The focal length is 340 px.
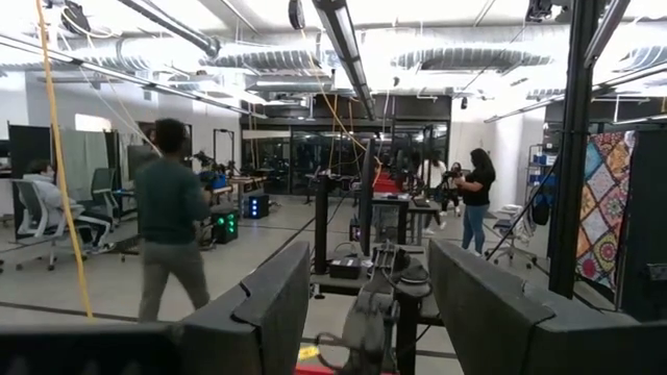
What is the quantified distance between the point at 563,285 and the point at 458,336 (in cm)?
76.3

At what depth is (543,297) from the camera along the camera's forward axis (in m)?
0.065

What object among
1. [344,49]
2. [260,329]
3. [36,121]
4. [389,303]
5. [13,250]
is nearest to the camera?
[260,329]

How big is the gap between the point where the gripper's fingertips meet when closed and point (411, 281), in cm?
122.8

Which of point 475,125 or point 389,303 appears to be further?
point 475,125

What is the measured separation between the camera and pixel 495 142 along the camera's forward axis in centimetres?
554.4

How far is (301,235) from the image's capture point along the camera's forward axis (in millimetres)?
5330

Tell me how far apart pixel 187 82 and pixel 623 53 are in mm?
6194

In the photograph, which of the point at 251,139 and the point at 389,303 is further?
the point at 251,139

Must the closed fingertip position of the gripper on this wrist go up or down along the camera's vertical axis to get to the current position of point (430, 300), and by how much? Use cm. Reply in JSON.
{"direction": "down", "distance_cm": 39.9}

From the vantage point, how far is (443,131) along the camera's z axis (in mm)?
5696

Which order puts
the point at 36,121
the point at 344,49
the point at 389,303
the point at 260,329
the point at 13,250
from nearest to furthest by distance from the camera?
the point at 260,329 < the point at 389,303 < the point at 344,49 < the point at 13,250 < the point at 36,121

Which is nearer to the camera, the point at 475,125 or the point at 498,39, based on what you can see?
the point at 498,39

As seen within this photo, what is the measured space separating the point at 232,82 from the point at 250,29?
51.40 inches

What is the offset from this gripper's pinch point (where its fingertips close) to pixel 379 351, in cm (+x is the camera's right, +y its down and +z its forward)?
(5.6, 22.4, 39.9)

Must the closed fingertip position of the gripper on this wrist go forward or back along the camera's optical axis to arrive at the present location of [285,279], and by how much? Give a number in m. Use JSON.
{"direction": "back", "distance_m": 0.033}

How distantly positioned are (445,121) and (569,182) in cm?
533.6

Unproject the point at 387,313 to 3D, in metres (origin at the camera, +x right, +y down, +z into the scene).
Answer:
(0.089, 0.214, 0.589)

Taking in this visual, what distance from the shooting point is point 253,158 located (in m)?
6.240

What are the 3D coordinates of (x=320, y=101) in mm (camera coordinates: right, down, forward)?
(-282, -1603, 6053)

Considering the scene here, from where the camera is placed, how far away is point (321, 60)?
183.34 inches

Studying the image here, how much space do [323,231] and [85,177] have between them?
17.934ft

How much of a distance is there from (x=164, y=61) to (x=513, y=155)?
5.501 metres

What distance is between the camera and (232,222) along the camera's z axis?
5.277 metres

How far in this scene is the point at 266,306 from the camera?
0.211 feet

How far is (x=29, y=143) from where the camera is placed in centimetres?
491.9

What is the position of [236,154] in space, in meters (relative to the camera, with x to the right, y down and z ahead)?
(-1.827, -0.662, 6.157)
